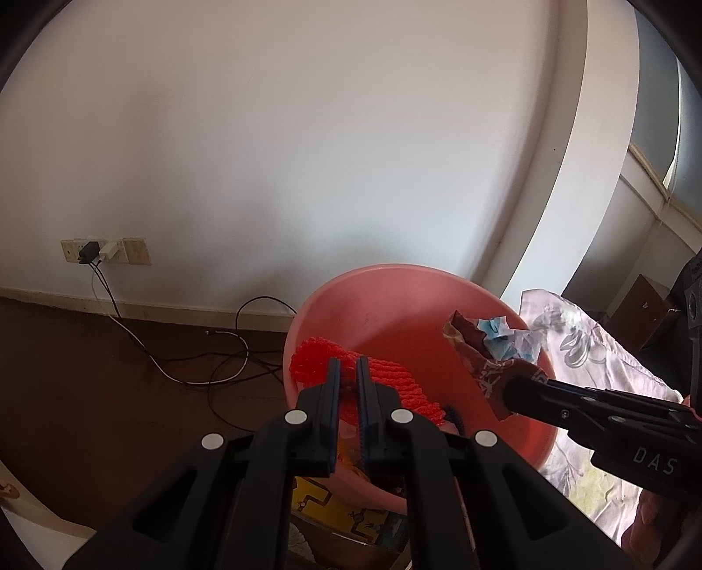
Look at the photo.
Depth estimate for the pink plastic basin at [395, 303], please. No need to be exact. ~28 centimeters.
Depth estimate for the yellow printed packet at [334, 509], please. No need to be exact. ~27 centimeters.
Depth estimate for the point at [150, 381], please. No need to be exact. ~61 centimeters.
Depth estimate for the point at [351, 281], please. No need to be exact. ~24 centimeters.
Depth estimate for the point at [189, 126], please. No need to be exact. ~42 centimeters.
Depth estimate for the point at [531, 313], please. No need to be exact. ~29 centimeters.
